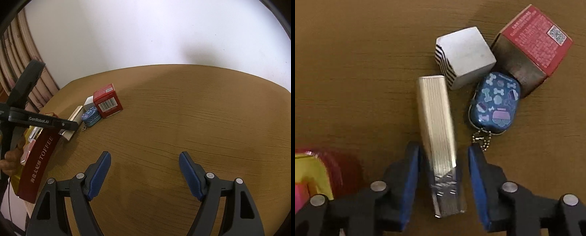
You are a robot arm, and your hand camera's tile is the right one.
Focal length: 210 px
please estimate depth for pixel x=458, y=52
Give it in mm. 133 mm.
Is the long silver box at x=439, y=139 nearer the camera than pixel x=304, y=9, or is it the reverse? The long silver box at x=439, y=139.
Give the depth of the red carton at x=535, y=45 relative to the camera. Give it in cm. 12.2 cm.
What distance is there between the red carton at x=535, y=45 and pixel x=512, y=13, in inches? 3.5 in.
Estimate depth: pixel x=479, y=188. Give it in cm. 9.0 cm.
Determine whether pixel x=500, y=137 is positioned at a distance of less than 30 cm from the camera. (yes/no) Yes.
